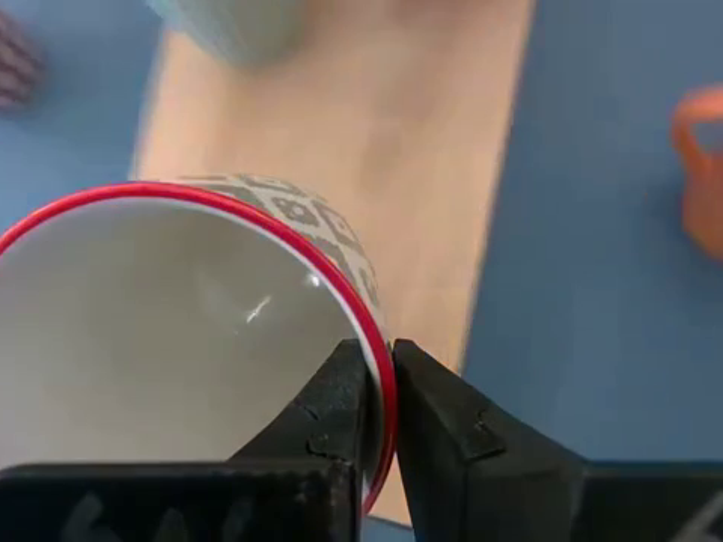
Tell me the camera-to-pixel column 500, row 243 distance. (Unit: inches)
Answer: 11.3
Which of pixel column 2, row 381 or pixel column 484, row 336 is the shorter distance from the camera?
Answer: pixel column 2, row 381
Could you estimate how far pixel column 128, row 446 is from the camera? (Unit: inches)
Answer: 4.7
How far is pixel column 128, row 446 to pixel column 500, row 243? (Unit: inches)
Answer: 8.9
